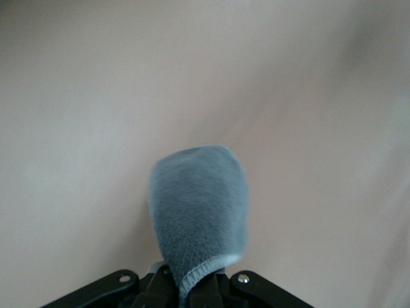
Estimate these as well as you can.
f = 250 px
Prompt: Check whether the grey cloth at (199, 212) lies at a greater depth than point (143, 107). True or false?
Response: False.

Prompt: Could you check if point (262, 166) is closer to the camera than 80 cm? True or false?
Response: True.

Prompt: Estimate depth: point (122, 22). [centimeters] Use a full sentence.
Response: Relative to the camera, point (122, 22) sits at a depth of 41.9 cm.

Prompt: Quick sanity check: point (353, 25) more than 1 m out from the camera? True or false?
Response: False.

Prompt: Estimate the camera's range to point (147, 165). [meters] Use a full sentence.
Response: Point (147, 165) is at a depth of 0.423 m.

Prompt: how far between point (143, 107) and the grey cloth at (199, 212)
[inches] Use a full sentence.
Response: In the real scene, point (143, 107) and the grey cloth at (199, 212) are separated by 13.2 in, point to point.

